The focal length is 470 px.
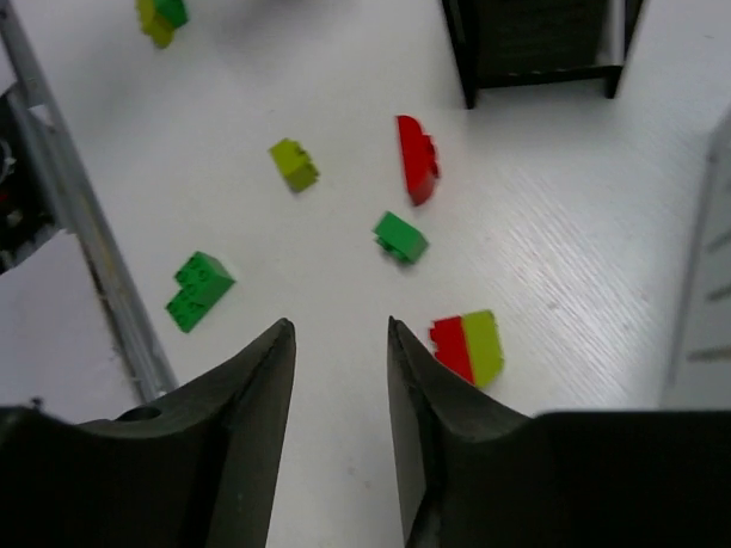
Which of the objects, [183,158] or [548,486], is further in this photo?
[183,158]

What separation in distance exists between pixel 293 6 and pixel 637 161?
34.4cm

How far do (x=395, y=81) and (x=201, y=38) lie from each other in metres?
0.232

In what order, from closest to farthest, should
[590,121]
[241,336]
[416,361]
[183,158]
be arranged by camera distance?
1. [416,361]
2. [590,121]
3. [241,336]
4. [183,158]

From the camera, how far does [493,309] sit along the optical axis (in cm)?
33.3

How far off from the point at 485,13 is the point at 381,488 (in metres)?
0.320

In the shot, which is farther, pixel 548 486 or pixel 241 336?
pixel 241 336

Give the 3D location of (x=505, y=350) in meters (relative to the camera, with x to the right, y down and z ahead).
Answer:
(0.097, 0.053, 0.324)

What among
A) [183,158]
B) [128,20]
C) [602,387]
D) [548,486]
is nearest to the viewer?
[548,486]

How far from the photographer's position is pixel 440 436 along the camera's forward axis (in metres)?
0.061

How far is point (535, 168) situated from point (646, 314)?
0.413 ft

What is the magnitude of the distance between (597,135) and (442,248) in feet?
0.449

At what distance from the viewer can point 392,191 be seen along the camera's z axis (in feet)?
1.241

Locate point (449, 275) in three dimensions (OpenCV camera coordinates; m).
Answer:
(0.062, 0.001, 0.349)

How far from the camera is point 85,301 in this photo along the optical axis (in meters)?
0.456

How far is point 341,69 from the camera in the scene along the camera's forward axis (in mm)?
421

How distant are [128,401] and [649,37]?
51.1cm

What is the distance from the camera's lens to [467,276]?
13.55 inches

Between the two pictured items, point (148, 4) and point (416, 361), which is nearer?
point (416, 361)

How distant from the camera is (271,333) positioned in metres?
0.130

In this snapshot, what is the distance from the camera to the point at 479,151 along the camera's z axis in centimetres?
36.2

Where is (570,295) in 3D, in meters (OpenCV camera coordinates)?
(0.139, 0.015, 0.318)

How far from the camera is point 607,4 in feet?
0.875
